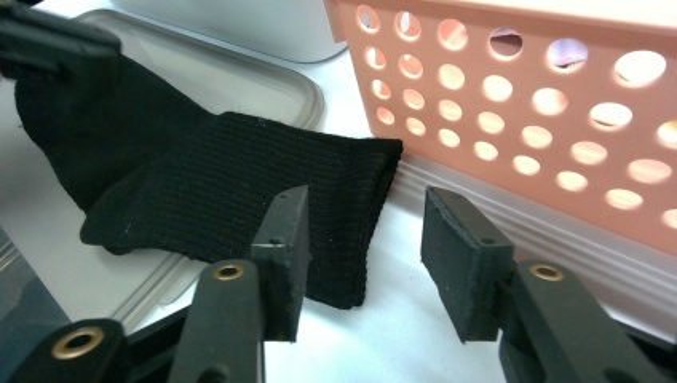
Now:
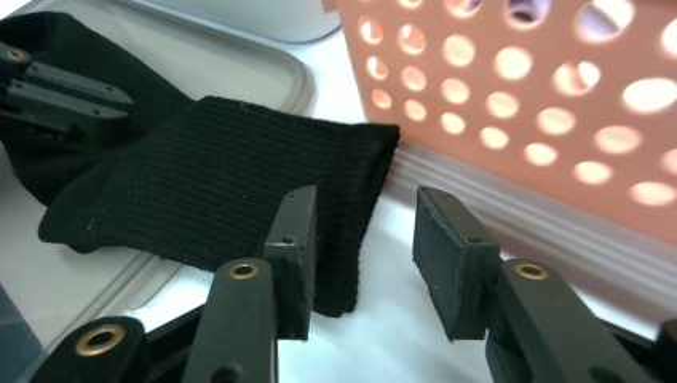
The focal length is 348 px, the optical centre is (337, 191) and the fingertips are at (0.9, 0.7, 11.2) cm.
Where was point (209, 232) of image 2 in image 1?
[234, 235]
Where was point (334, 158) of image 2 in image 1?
[344, 169]
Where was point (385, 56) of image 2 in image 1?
[388, 80]
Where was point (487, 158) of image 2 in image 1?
[481, 168]
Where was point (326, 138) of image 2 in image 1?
[336, 151]
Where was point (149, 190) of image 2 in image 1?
[178, 198]
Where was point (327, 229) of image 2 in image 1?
[339, 232]
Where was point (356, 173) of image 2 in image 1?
[364, 182]
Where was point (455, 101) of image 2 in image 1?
[450, 118]
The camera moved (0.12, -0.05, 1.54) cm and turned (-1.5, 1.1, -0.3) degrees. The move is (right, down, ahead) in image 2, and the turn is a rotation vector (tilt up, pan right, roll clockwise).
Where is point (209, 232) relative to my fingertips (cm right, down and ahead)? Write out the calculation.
Match in image 1: (234, 235)
Lens distortion: small
With the camera's turn undone = (234, 235) rotated by (1.5, -1.1, 0.3) degrees = (227, 225)
Parallax in x = 227 − 209 = 18 px
Pixels from centre = 227 − 337 = -110 px
Depth = (focal length × move right − pixels from centre × move ahead) ÷ parallax = (348 × 0.12 − (-110) × 1.54) ÷ 18 = (41.76 − (-169.4)) ÷ 18 = 211.16 ÷ 18 = 11.7 cm
Right of the camera = (x − centre x) × depth ÷ focal length = (209 − 337) × 11.7 ÷ 348 = -4.3 cm
Down from the camera = (y − centre y) × depth ÷ focal length = (232 − 191) × 11.7 ÷ 348 = 1.4 cm
Offset = (right, down, depth) − fingertips = (-4.3, 1.4, 11.7) − (0.9, 0.7, 11.2) = (-5.2, 0.7, 0.5) cm
Between the fingers? no
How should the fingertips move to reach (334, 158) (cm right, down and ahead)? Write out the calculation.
Match in image 1: (344, 169)
Lens distortion: small
With the camera's turn undone = (344, 169) rotated by (1.5, -1.1, 0.3) degrees = (337, 160)
Parallax in x = 337 − 334 = 3 px, too small to triangulate
Depth by eye ≈ 12.6 cm
Right of the camera = (x − centre x) × depth ÷ focal length = (334 − 337) × 12.6 ÷ 348 = -0.1 cm
Down from the camera = (y − centre y) × depth ÷ focal length = (158 − 191) × 12.6 ÷ 348 = -1.2 cm
Offset = (right, down, depth) − fingertips = (-0.1, -1.2, 12.6) − (0.9, 0.7, 11.2) = (-1.0, -1.9, 1.4) cm
Between the fingers? no
